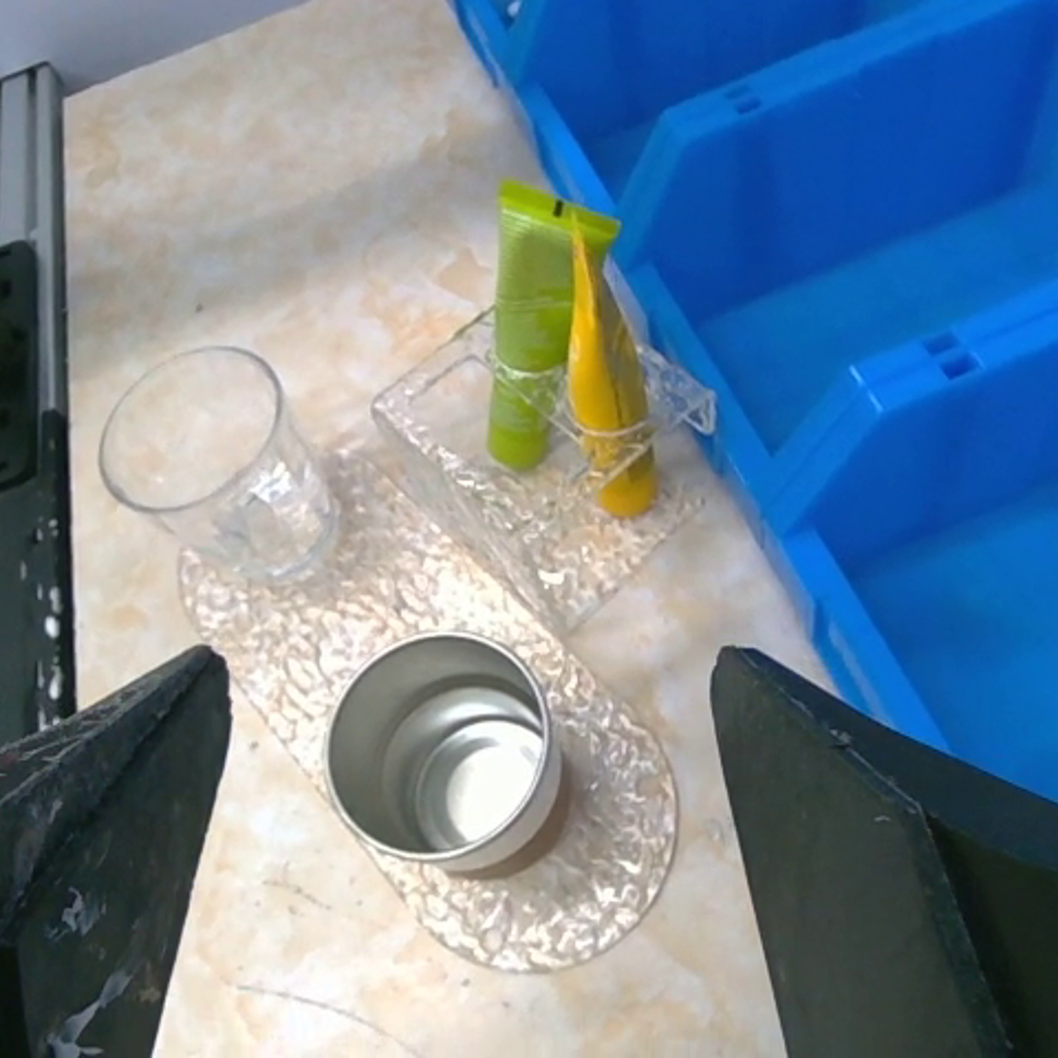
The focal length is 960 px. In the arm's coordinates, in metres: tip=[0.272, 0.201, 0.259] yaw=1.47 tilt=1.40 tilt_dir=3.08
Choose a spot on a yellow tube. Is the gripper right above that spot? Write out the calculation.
Yellow tube: pixel (600, 362)
Spot straight below the gripper: (609, 915)
Gap right in the picture ≈ 0.016 m
Gap up in the picture ≈ 0.167 m
Picture right, in the arm's axes = (cos(yaw), sin(yaw)) = (cos(1.47), sin(1.47)) = (0.101, 0.995)
Picture up, in the arm's axes = (-sin(yaw), cos(yaw)) = (-0.995, 0.101)
Move = gap right × picture right + gap up × picture up = 0.016 × (0.101, 0.995) + 0.167 × (-0.995, 0.101) = (-0.165, 0.033) m
Goal = tip + move = (0.272, 0.201) + (-0.165, 0.033) = (0.107, 0.234) m
Length of the move = √((-0.165)² + 0.033²) = 0.168 m
Lined up (within 0.02 m)? 0.168 ≥ 0.02, so no
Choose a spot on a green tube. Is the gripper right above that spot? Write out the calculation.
Green tube: pixel (543, 219)
Spot straight below the gripper: (609, 915)
Gap right in the picture ≈ 0.001 m
Gap up in the picture ≈ 0.208 m
Picture right, in the arm's axes = (cos(yaw), sin(yaw)) = (cos(1.47), sin(1.47)) = (0.101, 0.995)
Picture up, in the arm's axes = (-sin(yaw), cos(yaw)) = (-0.995, 0.101)
Move = gap right × picture right + gap up × picture up = 0.001 × (0.101, 0.995) + 0.208 × (-0.995, 0.101) = (-0.207, 0.022) m
Goal = tip + move = (0.272, 0.201) + (-0.207, 0.022) = (0.065, 0.223) m
Length of the move = √((-0.207)² + 0.022²) = 0.208 m
Lined up (within 0.02 m)? 0.208 ≥ 0.02, so no
